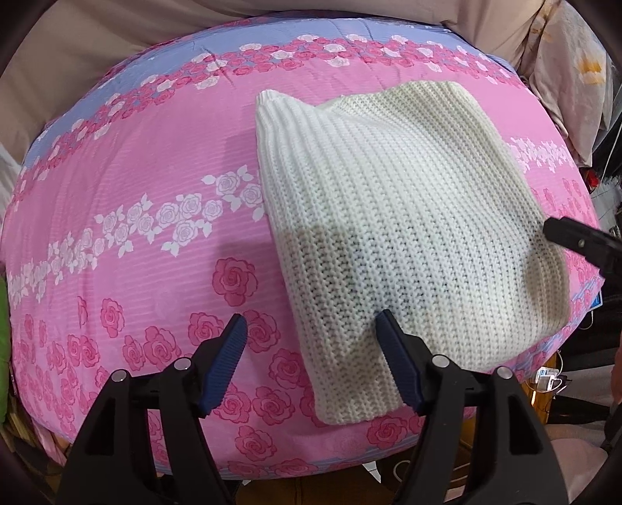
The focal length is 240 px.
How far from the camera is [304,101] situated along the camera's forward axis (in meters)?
0.24

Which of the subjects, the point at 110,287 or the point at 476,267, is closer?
the point at 476,267

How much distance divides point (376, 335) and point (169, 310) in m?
0.16

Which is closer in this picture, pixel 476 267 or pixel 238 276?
pixel 476 267

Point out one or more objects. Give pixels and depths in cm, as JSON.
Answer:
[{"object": "white knitted sweater", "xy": [393, 218], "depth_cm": 12.9}, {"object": "pink rose-print bedcover", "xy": [136, 233], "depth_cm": 18.8}]

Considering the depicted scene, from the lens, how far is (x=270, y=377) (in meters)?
0.16

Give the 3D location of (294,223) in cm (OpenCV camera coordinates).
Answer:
(-0.9, -1.7, 13.6)

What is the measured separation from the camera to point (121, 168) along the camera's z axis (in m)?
0.21

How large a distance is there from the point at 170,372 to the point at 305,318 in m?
0.08

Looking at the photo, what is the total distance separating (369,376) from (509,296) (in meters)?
0.10

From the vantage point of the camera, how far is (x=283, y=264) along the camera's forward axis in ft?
0.46

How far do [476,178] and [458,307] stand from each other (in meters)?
0.10

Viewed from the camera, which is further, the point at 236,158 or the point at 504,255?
the point at 236,158

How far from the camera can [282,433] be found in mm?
142

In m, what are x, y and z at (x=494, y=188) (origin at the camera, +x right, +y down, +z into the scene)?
(0.142, -0.050, 0.140)

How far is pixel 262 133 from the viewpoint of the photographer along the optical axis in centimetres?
16.9

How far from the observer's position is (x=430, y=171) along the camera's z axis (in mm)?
149

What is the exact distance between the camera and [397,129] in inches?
6.70
